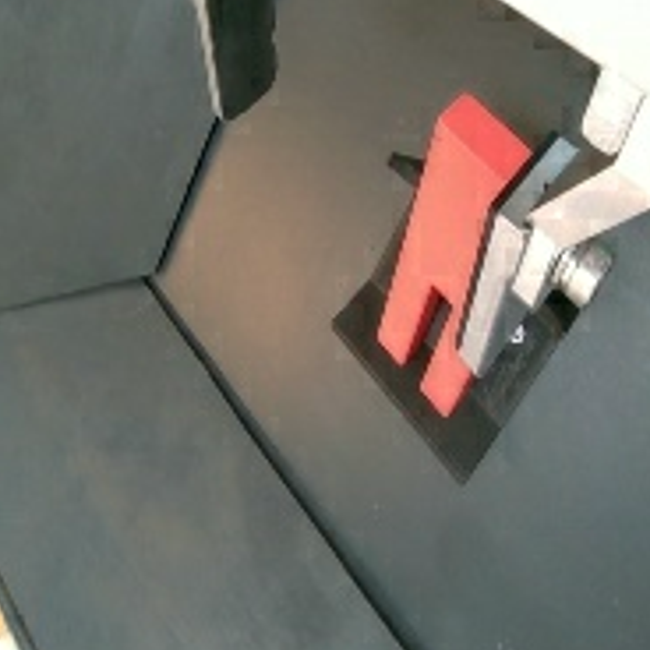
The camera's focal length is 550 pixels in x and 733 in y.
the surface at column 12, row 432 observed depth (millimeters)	468
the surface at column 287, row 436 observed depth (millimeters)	460
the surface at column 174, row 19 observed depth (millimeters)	418
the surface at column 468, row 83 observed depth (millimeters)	359
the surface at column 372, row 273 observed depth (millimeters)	400
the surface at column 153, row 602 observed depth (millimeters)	424
